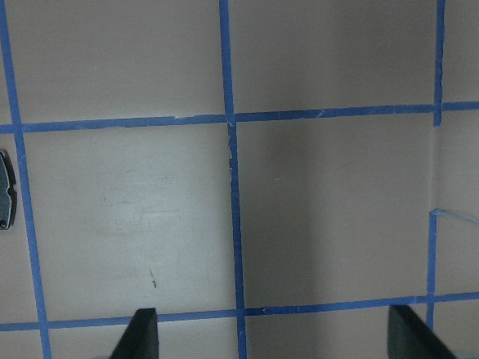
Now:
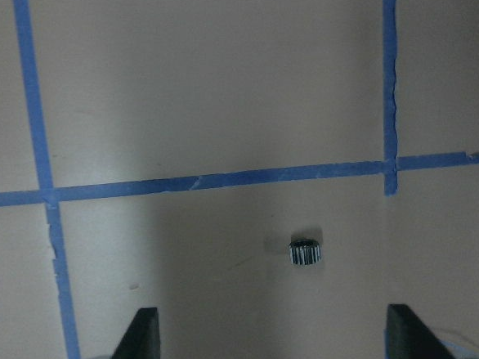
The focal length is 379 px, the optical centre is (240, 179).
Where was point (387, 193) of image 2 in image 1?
[434, 125]
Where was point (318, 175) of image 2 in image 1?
[393, 111]
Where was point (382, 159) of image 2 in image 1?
[432, 103]
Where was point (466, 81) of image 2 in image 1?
out of view
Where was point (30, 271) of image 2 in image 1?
[214, 166]
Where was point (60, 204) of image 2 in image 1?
[237, 123]
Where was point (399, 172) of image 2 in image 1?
[442, 112]
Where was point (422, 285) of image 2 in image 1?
[452, 184]
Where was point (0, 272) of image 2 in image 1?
[195, 166]
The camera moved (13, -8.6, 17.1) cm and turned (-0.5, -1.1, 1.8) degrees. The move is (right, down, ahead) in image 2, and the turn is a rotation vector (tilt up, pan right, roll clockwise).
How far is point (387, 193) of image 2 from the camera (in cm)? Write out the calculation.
In image 1: (434, 125)
Lens distortion: small
Without the rotation = (434, 125) rotated by (0.5, 1.1, -1.8) degrees = (442, 115)
Disparity in y = 115 − 193 = -78 px
Pixels from centre = 115 − 179 = -64 px
Depth = (focal length × move down − pixels from centre × move ahead) / disparity = (379 × (-8.6) − (-64) × 17.1) / (-78) = (-3259.4 − (-1094.4)) / (-78) = -2165 / (-78) = 27.8 cm
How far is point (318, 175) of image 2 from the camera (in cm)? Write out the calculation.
In image 1: (393, 111)
Lens distortion: small
Without the rotation = (393, 111) rotated by (0.5, 1.1, -1.8) degrees = (399, 102)
Disparity in x = 399 − 318 = 81 px
Pixels from centre = 399 − 240 = 159 px
Depth = (focal length × move right − pixels from centre × move ahead) / disparity = (379 × 13 − 159 × 17.1) / 81 = (4927 − 2718.9) / 81 = 2208.1 / 81 = 27.3 cm
